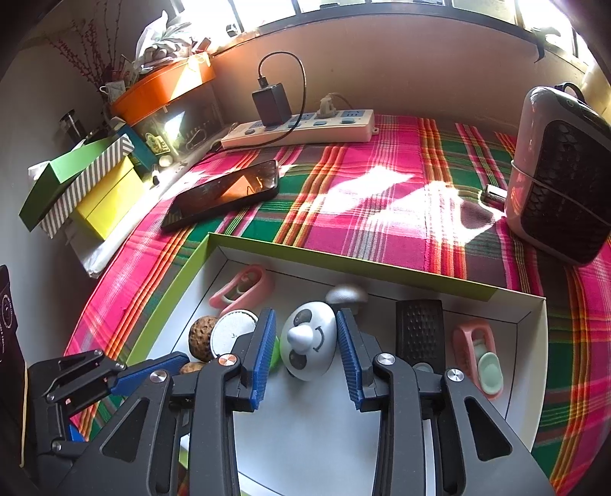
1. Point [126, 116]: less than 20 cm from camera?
no
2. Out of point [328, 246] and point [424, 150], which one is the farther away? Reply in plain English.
Point [424, 150] sits farther back.
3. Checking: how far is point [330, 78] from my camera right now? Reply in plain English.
I'd say 35.1 cm.
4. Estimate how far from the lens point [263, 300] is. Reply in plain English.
Estimated at 16.1 cm.
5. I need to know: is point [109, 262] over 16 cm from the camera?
yes
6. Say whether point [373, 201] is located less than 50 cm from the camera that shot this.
yes
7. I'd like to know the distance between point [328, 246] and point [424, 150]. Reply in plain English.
19.0 cm or so.
